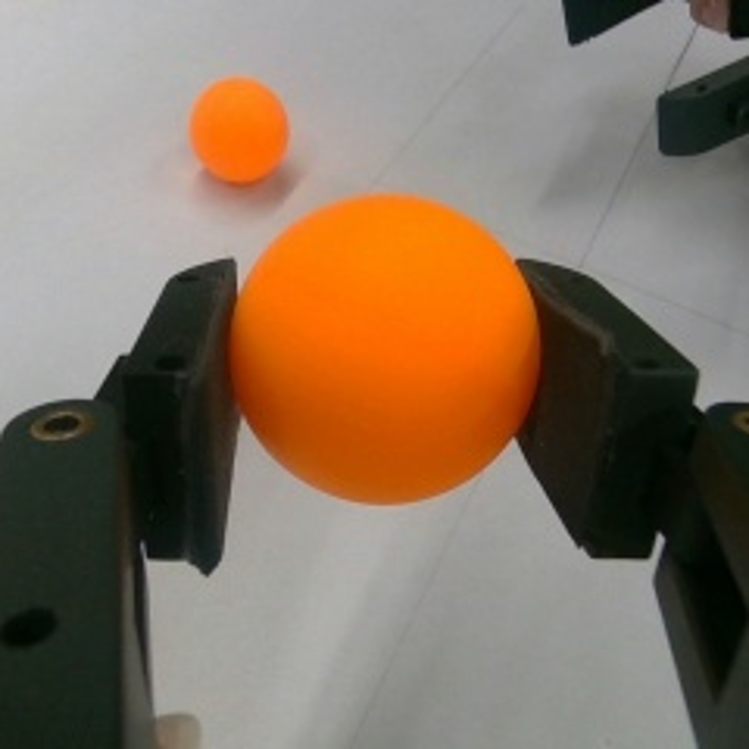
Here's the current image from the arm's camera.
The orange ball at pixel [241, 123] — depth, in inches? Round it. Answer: around 10 inches
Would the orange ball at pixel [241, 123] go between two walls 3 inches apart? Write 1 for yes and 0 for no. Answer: 1
